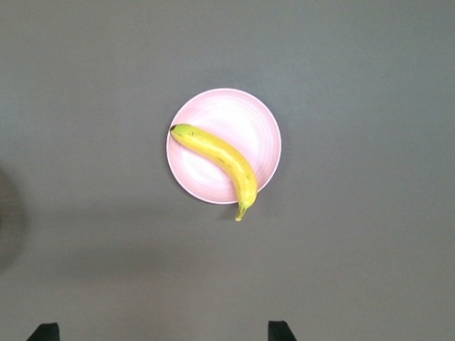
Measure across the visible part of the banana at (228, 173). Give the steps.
Physical span ≈ 16.8 cm
Endpoints: (192, 125), (252, 204)
Span in pixels = √((252 − 192)² + (204 − 125)²) = 99 px
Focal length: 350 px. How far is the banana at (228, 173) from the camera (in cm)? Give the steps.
Depth = focal length × physical span / span in pixels = 350 × 16.8 / 99 = 59.4 cm
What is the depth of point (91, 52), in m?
0.610
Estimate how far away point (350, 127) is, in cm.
62.5
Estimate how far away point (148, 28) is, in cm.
60.3
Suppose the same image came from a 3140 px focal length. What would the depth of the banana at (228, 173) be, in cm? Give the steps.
Depth = focal length × physical span / span in pixels = 3140 × 16.8 / 99 = 532.8 cm
